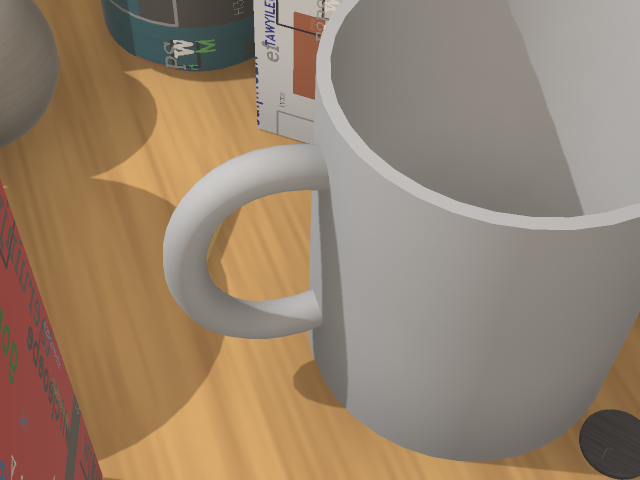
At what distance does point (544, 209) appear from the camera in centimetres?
28.5

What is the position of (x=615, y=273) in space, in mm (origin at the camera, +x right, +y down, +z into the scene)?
(59, 7, 193)

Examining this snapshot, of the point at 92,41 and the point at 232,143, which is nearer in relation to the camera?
the point at 232,143

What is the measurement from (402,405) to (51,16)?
0.21m

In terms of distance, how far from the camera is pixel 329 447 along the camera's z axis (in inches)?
9.96

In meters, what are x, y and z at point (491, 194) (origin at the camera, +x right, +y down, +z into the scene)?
(0.052, -0.014, 0.292)

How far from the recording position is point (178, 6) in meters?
0.31

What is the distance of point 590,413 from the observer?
0.857 ft

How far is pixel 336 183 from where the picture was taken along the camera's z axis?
20.2 centimetres

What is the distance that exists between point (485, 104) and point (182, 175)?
0.333 feet

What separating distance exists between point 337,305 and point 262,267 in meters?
0.06

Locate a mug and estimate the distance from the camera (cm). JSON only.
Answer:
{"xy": [428, 268], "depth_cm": 19.4}

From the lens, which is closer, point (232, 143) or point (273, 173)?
point (273, 173)

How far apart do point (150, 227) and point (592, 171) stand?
13.1cm

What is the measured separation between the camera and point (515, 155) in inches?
10.89

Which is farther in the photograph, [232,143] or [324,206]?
[232,143]

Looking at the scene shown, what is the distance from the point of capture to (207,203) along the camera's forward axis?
0.20m

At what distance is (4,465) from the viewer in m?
0.15
